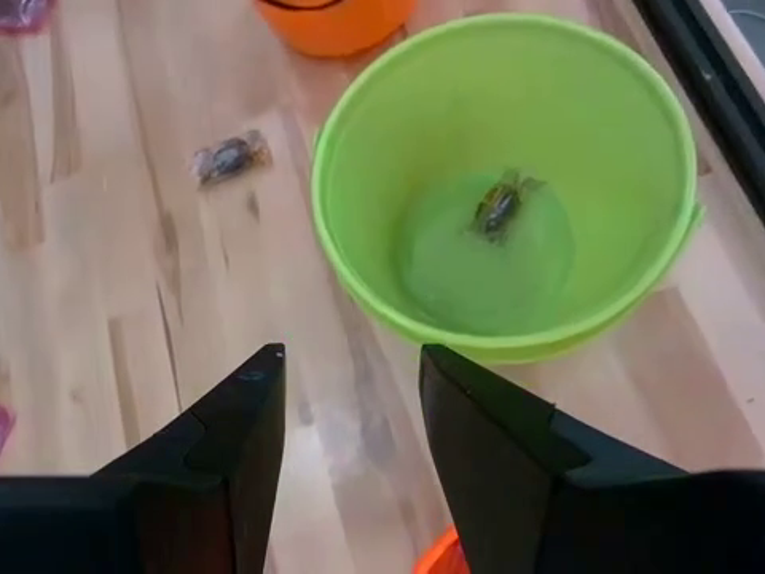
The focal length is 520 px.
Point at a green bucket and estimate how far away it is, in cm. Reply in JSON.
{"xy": [512, 90], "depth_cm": 25.2}
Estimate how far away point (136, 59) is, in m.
0.428
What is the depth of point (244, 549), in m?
0.067
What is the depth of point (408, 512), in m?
0.294
